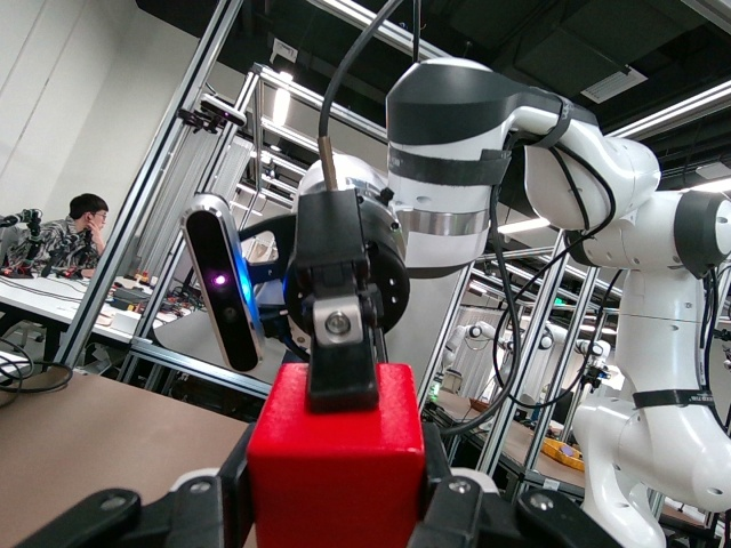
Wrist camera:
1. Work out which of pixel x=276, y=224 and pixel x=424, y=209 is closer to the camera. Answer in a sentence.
Of pixel x=276, y=224 and pixel x=424, y=209, the one in front from the camera's view is pixel x=276, y=224.
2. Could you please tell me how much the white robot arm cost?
Sorry, I can't tell from the photo.
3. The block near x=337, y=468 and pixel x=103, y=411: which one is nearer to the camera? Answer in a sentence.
Between the block near x=337, y=468 and pixel x=103, y=411, the one that comes first in depth is the block near x=337, y=468.
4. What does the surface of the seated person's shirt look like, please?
It has a black-and-white pattern.
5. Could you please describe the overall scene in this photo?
This is an indoor robotics workspace with metal framing, tables and a white robot arm with dark bands and cables. A red block is in front of the camera, between black gripper parts. In the background, a person sits at a cluttered white table, and more white robotic equipment is visible.
